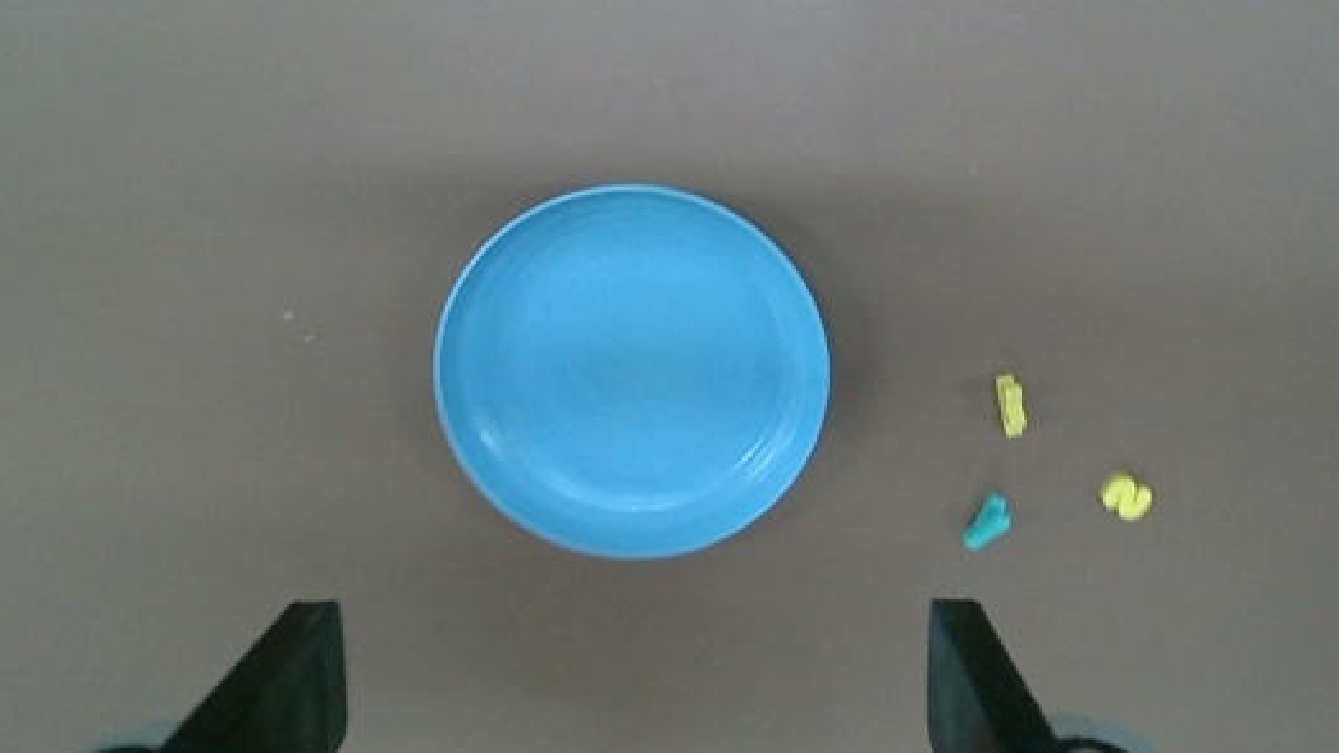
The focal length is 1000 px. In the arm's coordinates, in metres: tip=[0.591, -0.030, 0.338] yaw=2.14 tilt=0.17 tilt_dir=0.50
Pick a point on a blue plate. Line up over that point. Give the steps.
Blue plate: pixel (633, 352)
Going straight down, the gripper lands at: (687, 203)
Gap right in the picture ≈ -0.030 m
Gap up in the picture ≈ -0.082 m
Picture right, in the arm's axes = (cos(yaw), sin(yaw)) = (cos(2.14), sin(2.14)) = (-0.539, 0.842)
Picture up, in the arm's axes = (-sin(yaw), cos(yaw)) = (-0.842, -0.539)
Move = gap right × picture right + gap up × picture up = -0.030 × (-0.539, 0.842) + (-0.082) × (-0.842, -0.539) = (0.085, 0.019) m
Goal = tip + move = (0.591, -0.030) + (0.085, 0.019) = (0.676, -0.011) m
Distance to move = √(0.085² + 0.019²) = 0.087 m
Lined up before the move (within 0.02 m)? 0.087 ≥ 0.02, so no
